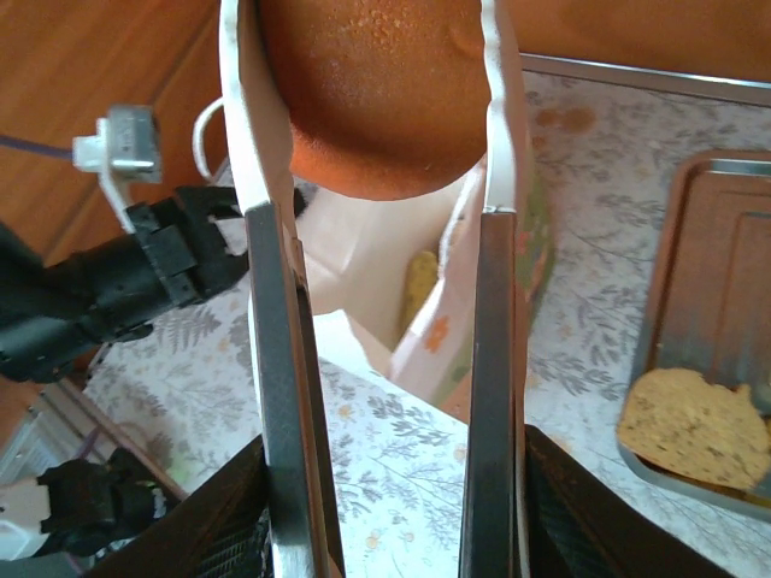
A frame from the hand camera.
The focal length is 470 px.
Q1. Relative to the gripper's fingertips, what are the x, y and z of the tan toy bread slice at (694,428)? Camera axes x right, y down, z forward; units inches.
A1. (10.3, 3.3, 11.9)

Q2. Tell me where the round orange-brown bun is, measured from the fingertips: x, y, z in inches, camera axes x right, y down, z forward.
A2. (-0.1, -3.4, 0.9)

